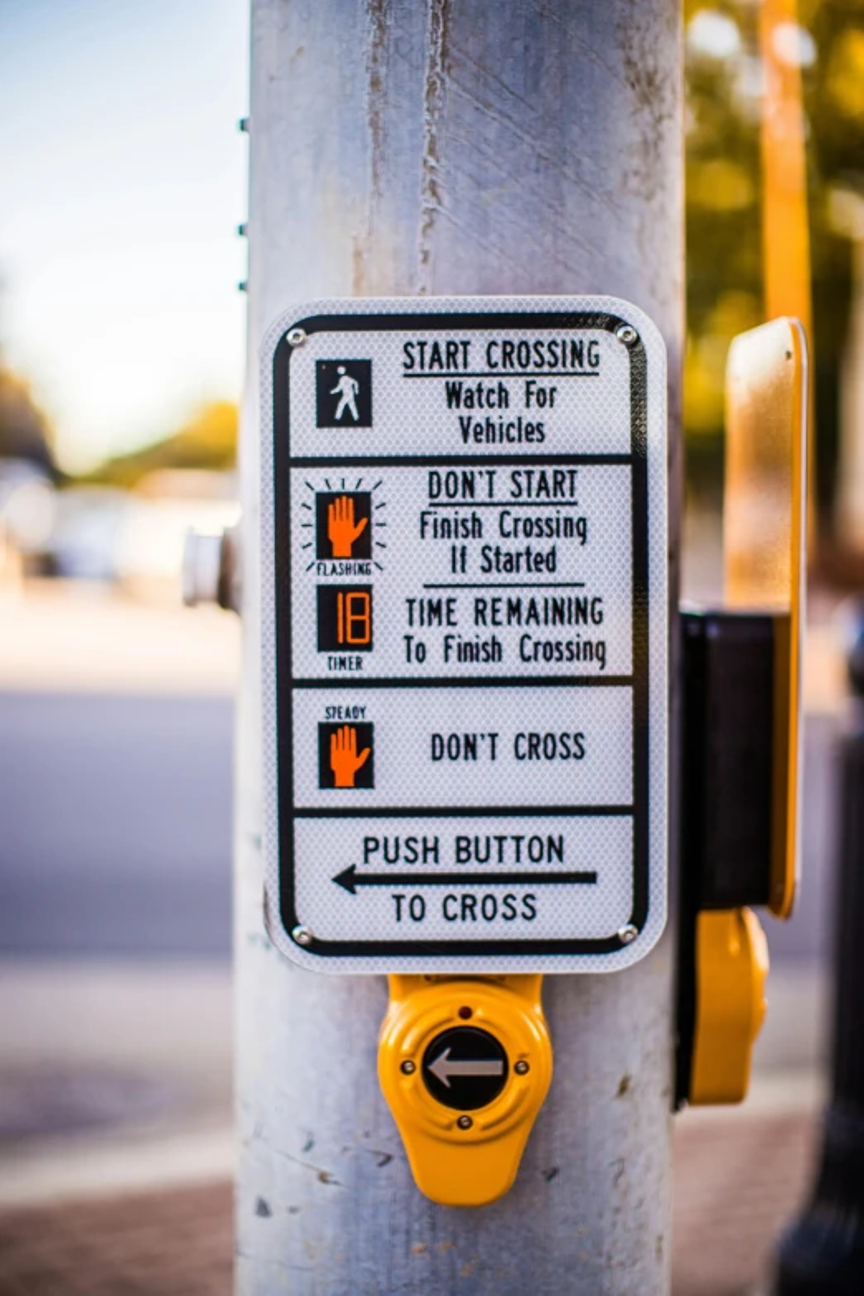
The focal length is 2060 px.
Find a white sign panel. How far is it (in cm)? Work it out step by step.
Location: (465, 631)
Opposite edges: (465, 298), (465, 969)
Apparent size = 969 − 298 = 671 px
Real size ≈ 38.2 cm
Depth = focal length × real size ÷ apparent size = 2060 × 38.2 ÷ 671 = 117.3 cm
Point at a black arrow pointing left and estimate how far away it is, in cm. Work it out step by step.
Location: (459, 878)
Opposite edges: (336, 881), (595, 878)
Apparent size = √((595 − 336)² + (881 − 878)²) = 259 px
Real size ≈ 14.8 cm
Depth = focal length × real size ÷ apparent size = 2060 × 14.8 ÷ 259 = 117.7 cm
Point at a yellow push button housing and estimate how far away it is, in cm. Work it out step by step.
Location: (465, 1080)
Opposite edges: (462, 1205), (465, 977)
Apparent size = √((465 − 462)² + (1205 − 977)²) = 228 px
Real size ≈ 13.0 cm
Depth = focal length × real size ÷ apparent size = 2060 × 13.0 ÷ 228 = 117.5 cm
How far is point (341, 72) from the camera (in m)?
1.185
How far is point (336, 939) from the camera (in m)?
1.182
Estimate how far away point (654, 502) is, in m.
1.172
